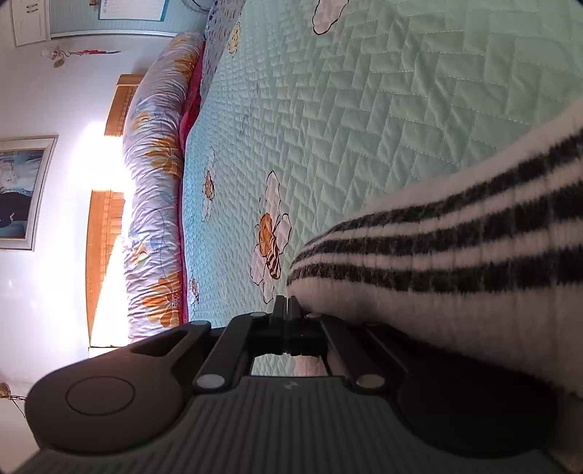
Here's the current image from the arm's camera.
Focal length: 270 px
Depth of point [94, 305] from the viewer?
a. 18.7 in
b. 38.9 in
b
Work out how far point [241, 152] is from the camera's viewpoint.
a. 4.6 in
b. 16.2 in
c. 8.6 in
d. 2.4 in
b
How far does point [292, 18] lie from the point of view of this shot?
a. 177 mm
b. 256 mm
b
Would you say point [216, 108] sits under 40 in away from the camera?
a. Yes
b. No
a
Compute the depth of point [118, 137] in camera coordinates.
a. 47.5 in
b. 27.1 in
a
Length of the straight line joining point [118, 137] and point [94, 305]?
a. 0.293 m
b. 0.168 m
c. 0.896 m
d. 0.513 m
c
